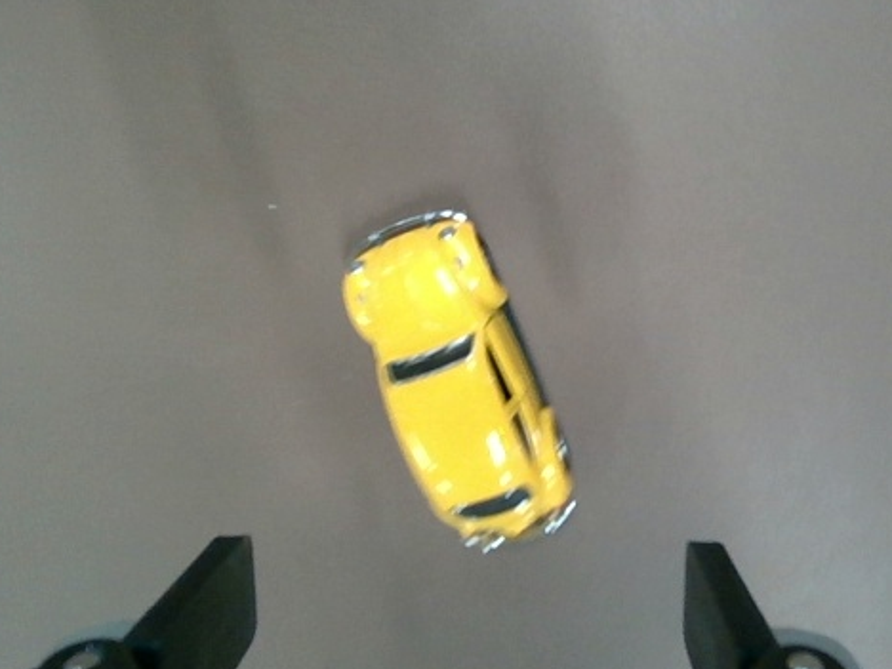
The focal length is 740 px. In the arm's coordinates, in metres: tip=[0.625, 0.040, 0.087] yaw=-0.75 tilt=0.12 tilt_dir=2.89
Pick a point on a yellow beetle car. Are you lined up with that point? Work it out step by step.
Yellow beetle car: at (458, 399)
Spot straight below the gripper: (507, 454)
Gap right in the image: about -0.014 m
Gap up in the image: about 0.018 m
Image right, in the arm's axes = (cos(yaw), sin(yaw)) = (cos(-0.75), sin(-0.75)) = (0.732, -0.682)
Image up, in the arm's axes = (-sin(yaw), cos(yaw)) = (0.682, 0.732)
Move = gap right * image right + gap up * image up = -0.014 * (0.732, -0.682) + 0.018 * (0.682, 0.732) = (0.002, 0.023) m
Target = tip + move = (0.625, 0.040) + (0.002, 0.023) = (0.627, 0.063) m
Length of the move = sqrt(0.002^2 + 0.023^2) = 0.023 m
Lined up (within 0.02 m)? 0.023 >= 0.02, so no
